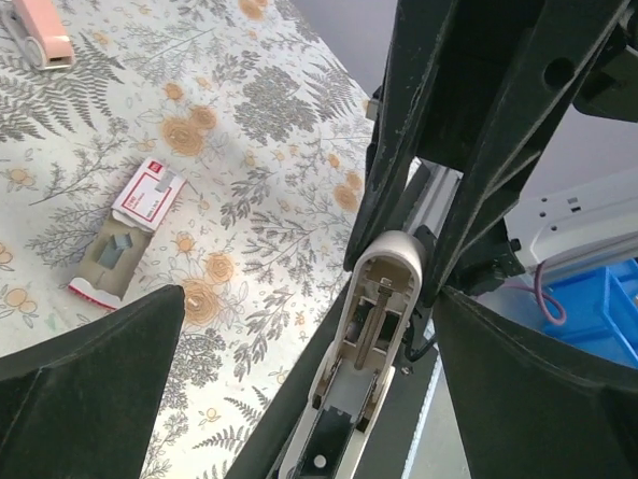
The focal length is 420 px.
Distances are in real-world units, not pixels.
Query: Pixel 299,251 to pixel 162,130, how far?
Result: About 18.5cm
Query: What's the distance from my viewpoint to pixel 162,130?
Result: About 40.7cm
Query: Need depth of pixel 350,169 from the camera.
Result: About 58.1cm
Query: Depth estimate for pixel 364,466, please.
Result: About 39.2cm
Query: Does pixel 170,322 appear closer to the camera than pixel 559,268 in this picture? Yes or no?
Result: Yes
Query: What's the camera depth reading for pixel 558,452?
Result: About 7.3cm
